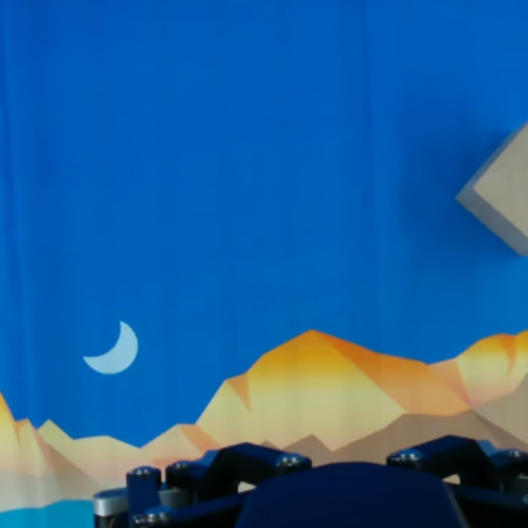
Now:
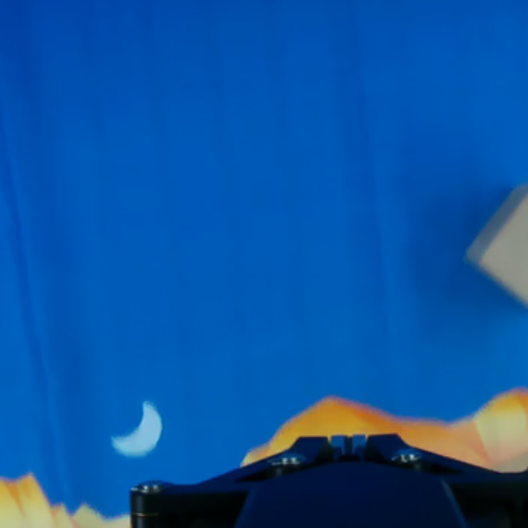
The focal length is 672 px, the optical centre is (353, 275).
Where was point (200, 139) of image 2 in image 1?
[200, 58]
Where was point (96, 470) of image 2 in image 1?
[65, 389]
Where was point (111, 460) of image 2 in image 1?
[82, 379]
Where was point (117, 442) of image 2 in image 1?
[89, 361]
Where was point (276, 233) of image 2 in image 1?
[270, 158]
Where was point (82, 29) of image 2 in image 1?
out of view
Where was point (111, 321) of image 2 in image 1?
[94, 236]
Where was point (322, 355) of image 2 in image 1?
[307, 285]
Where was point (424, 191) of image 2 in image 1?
[420, 127]
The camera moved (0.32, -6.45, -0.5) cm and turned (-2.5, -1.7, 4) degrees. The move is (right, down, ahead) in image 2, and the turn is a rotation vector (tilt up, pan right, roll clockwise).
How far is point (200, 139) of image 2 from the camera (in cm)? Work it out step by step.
Same point in image 1: (200, 58)
Lens distortion: small
Corrected for the turn = (200, 58) rotated by (2.5, 1.7, -4) degrees = (203, 37)
Disparity in y = 37 - 139 = -102 px
Pixels from centre = 37 - 275 = -238 px
Depth = (focal length * move down - pixels from centre * move ahead) / disparity = (672 * (-6.45) - (-238) * (-0.5)) / (-102) = (-4334.4 - 119) / (-102) = -4453.4 / (-102) = 43.7 cm
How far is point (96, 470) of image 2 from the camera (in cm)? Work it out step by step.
Same point in image 1: (65, 389)
Lens distortion: small
Corrected for the turn = (65, 389) rotated by (2.5, 1.7, -4) degrees = (98, 377)
Disparity in y = 377 - 470 = -93 px
Pixels from centre = 377 - 275 = 102 px
Depth = (focal length * move down - pixels from centre * move ahead) / disparity = (672 * (-6.45) - 102 * (-0.5)) / (-93) = (-4334.4 - (-51)) / (-93) = -4283.4 / (-93) = 46.1 cm
